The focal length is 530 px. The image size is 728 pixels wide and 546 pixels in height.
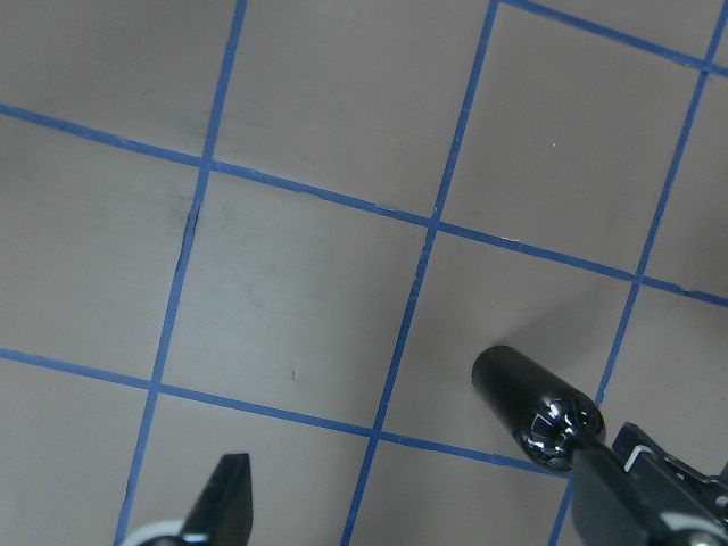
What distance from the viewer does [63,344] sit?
53.5 centimetres

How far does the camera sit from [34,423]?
54.2cm

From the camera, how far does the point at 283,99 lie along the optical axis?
0.53m

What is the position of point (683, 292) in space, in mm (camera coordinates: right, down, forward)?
(354, 23, 593)

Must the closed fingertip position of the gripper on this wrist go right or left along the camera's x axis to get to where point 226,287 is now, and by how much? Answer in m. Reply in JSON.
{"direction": "left", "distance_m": 0.159}

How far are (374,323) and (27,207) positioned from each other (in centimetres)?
36.4

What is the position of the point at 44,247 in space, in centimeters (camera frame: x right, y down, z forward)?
(-32.2, -2.5, 52.1)

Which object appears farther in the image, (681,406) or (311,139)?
(681,406)

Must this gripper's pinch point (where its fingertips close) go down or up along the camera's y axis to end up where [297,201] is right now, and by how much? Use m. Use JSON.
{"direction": "up", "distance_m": 0.130}

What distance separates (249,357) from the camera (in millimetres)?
555

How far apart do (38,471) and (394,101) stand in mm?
534

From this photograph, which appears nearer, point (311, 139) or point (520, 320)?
point (311, 139)

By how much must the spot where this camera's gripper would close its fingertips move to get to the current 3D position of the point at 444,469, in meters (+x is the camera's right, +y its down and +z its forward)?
(0.073, 0.164, 0.432)

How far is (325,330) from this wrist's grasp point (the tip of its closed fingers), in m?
0.40

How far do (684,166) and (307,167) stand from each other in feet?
1.34

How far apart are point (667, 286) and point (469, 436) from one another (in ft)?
0.92

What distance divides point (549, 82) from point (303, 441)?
463 mm

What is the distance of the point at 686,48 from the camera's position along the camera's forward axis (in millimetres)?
557

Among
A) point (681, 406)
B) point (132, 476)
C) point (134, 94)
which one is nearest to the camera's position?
point (134, 94)

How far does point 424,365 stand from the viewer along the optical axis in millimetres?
575

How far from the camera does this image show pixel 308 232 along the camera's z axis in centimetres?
54.5

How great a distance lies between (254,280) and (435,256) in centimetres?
19.2

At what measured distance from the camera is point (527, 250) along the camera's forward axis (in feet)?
1.87

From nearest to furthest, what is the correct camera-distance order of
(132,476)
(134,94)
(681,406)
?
(134,94), (132,476), (681,406)

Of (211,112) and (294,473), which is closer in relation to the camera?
(211,112)

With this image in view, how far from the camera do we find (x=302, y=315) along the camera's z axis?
555 mm

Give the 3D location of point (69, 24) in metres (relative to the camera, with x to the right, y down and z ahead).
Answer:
(-0.284, -0.235, 0.497)
